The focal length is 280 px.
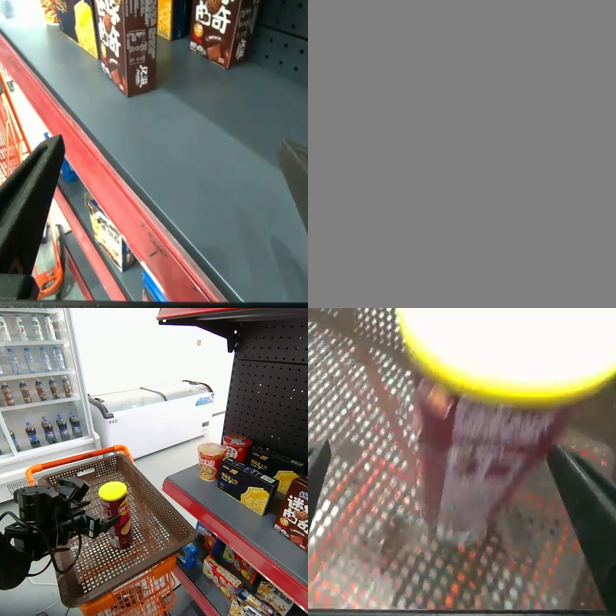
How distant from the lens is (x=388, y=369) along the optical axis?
0.308m

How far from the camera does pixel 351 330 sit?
32.0cm

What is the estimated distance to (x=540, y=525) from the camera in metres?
0.255

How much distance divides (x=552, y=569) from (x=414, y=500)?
12.6 cm

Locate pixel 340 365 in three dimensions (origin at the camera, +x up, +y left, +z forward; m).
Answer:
(0.110, 0.136, 0.304)

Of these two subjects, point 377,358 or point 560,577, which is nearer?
point 560,577

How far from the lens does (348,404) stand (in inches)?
11.37

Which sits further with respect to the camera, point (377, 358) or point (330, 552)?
point (377, 358)

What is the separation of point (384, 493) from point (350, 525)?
0.136 ft

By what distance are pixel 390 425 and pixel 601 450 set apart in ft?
0.674

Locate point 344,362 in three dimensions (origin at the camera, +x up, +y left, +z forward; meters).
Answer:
(0.113, 0.132, 0.306)

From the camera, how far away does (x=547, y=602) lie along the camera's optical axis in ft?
0.769

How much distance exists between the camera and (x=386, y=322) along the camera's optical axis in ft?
1.059

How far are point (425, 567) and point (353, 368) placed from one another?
0.736ft

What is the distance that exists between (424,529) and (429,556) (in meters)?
0.024

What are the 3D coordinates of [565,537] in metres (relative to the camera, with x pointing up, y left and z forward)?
(-0.063, -0.085, 0.253)

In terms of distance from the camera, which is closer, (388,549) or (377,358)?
(388,549)

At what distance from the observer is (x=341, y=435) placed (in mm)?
274

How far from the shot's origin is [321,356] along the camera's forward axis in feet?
1.000

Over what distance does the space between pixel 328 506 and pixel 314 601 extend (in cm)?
7.9

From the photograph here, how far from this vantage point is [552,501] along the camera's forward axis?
10.42 inches
